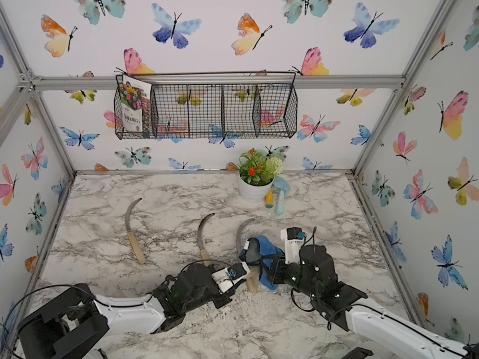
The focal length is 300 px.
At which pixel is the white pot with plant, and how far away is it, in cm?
(257, 173), 102.7 cm
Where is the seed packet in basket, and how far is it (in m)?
(133, 93), 0.894 m
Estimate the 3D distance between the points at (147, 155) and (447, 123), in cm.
97.1
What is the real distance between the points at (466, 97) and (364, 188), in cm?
52.5
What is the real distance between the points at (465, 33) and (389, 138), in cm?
37.2
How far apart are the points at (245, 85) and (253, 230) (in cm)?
48.0
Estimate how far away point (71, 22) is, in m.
0.835
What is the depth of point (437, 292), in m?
0.859
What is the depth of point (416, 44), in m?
0.882
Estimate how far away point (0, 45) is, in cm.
84.2
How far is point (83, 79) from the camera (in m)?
0.952
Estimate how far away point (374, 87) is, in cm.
99.8
